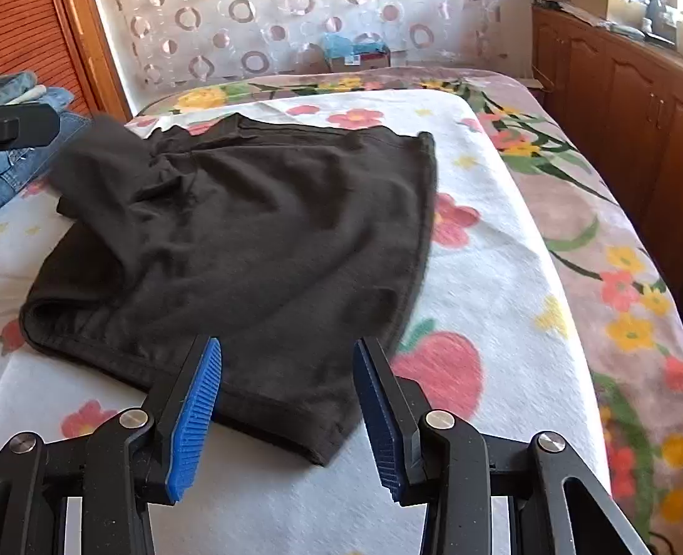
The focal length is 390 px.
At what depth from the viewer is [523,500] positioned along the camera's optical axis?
0.236 ft

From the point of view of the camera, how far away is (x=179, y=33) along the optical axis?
170.1 cm

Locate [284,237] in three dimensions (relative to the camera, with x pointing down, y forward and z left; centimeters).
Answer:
(-2.5, 24.4, 3.6)

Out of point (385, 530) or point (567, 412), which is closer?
point (385, 530)

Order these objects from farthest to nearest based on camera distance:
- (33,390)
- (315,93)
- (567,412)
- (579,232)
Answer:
1. (315,93)
2. (579,232)
3. (33,390)
4. (567,412)

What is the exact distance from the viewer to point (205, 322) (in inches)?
7.86

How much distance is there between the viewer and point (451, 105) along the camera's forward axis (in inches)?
15.44

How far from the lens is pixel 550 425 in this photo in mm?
150

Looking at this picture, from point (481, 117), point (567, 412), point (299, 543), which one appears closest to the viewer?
point (299, 543)

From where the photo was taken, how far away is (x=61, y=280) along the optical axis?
20.0 centimetres

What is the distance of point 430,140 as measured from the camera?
1.066ft

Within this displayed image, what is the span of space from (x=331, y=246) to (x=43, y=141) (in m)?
0.166

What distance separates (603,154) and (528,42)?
85.4 centimetres

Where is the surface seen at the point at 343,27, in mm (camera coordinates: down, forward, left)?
(-1265, 1706, -48)

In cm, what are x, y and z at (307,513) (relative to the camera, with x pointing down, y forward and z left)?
(9.5, 13.5, 1.0)

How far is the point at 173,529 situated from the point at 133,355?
98 mm

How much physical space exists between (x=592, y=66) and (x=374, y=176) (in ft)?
5.099

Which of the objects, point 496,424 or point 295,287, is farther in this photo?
point 295,287

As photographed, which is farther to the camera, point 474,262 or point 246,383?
point 474,262

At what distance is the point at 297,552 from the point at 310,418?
2.30 inches

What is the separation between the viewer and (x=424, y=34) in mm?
1684

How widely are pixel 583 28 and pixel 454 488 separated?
1800 millimetres

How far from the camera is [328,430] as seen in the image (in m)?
0.155
